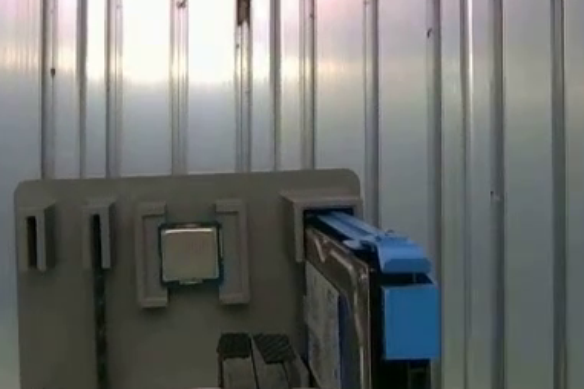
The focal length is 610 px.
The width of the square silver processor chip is 3.5 cm.
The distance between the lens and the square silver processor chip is 35.1 cm.
